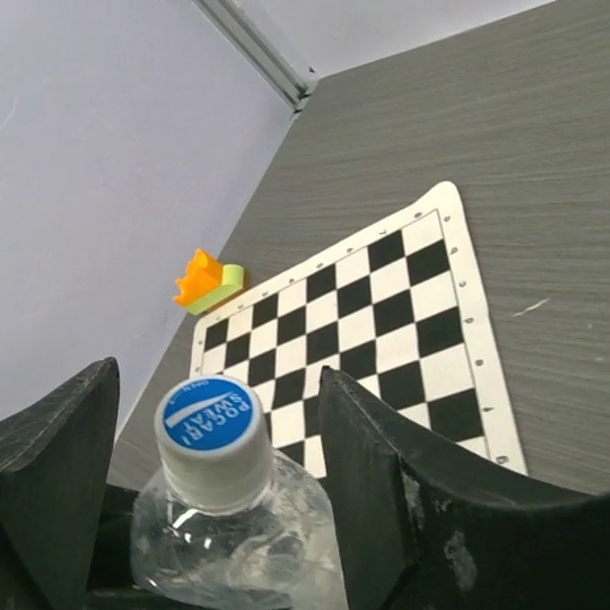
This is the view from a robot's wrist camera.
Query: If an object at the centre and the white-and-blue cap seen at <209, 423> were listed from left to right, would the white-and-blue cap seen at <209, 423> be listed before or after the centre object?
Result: before
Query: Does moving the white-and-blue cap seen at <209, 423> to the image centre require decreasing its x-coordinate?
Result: no
